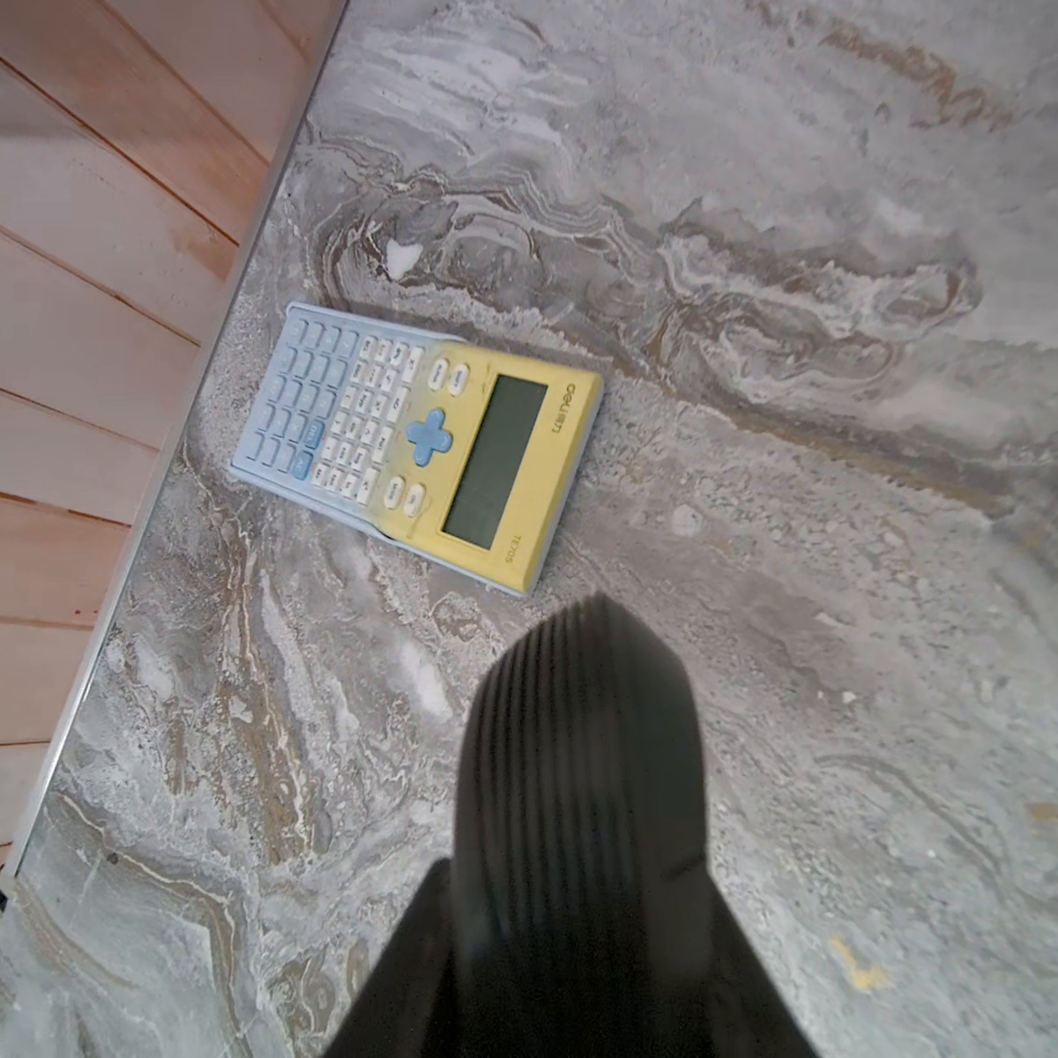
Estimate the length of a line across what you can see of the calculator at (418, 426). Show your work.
Real span ≈ 7.8 cm
Opposite edges: (378, 535), (452, 336)
Span in pixels = sqrt((452 - 378)^2 + (535 - 336)^2) = 212 px
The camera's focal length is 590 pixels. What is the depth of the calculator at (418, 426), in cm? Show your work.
Depth = focal length * real span / span in pixels = 590 * 7.8 / 212 = 21.7 cm
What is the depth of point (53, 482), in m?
0.339
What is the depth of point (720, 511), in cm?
19.5
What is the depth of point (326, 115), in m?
0.306
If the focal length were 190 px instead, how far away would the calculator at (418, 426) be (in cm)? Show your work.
Depth = focal length * real span / span in pixels = 190 * 7.8 / 212 = 7.0 cm
